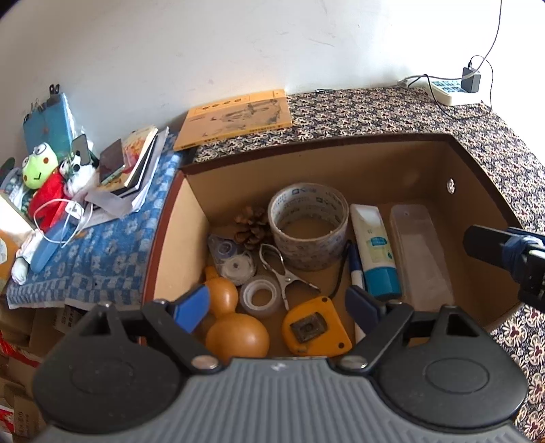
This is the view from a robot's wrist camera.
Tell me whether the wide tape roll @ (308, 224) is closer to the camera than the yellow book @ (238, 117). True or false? true
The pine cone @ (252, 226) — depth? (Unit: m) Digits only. 0.290
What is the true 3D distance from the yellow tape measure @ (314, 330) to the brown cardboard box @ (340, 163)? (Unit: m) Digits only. 0.178
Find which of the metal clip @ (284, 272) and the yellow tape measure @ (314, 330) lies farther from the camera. metal clip
